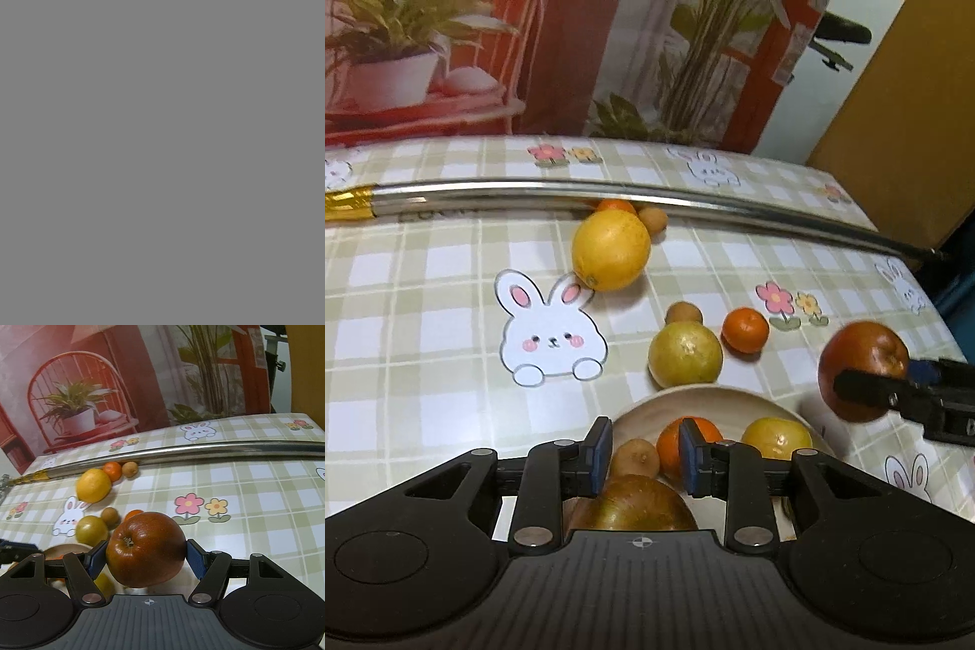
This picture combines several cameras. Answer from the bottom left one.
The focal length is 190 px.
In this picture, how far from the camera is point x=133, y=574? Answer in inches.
Around 4.4 in

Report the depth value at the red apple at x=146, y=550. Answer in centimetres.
Around 11.2 cm

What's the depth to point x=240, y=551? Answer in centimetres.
Around 19.3 cm

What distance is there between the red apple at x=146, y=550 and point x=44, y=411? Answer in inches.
Around 30.3 in

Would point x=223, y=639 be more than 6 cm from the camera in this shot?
No

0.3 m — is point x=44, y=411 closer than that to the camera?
No

